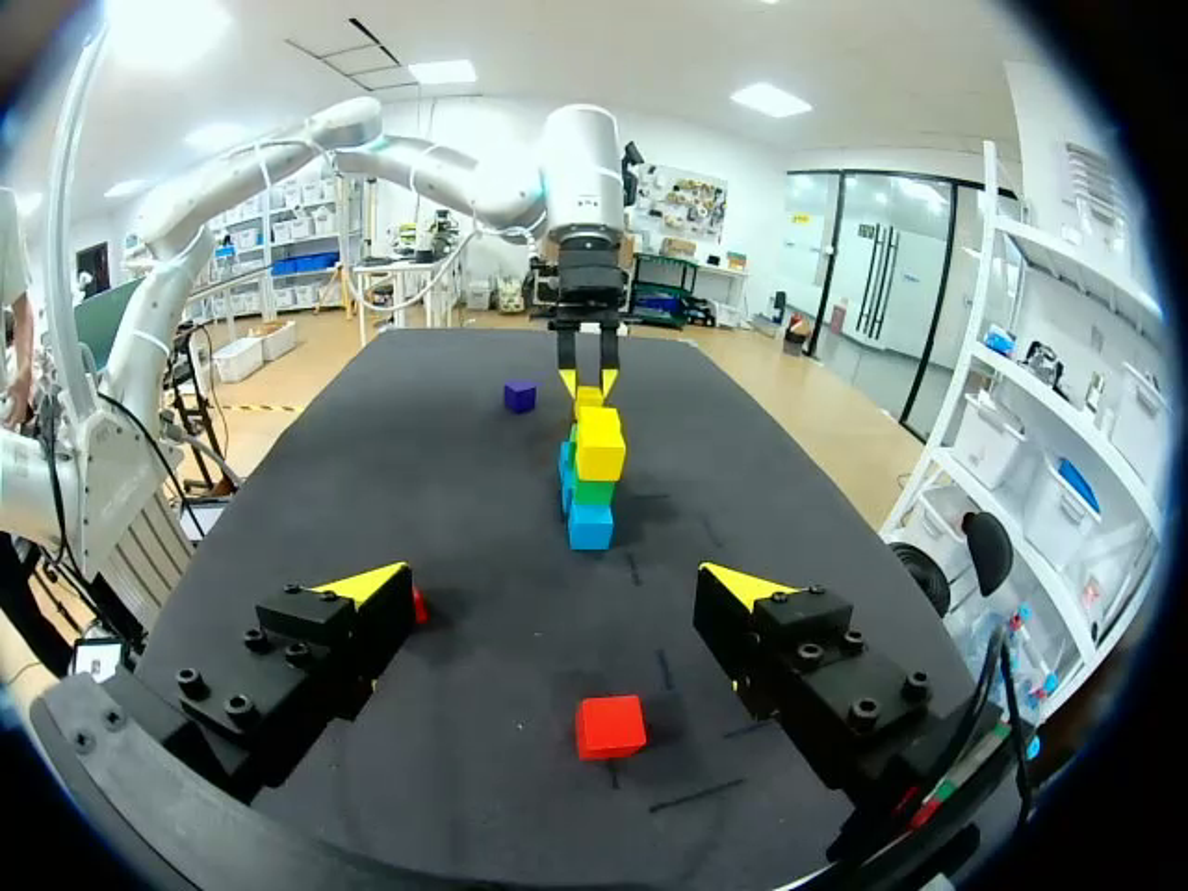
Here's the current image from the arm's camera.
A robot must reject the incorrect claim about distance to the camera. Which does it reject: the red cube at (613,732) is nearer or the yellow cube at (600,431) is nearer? the yellow cube is nearer
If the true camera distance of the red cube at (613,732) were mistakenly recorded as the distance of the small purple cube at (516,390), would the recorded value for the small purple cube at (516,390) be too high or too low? too low
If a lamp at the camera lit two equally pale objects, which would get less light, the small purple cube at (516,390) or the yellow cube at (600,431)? the small purple cube
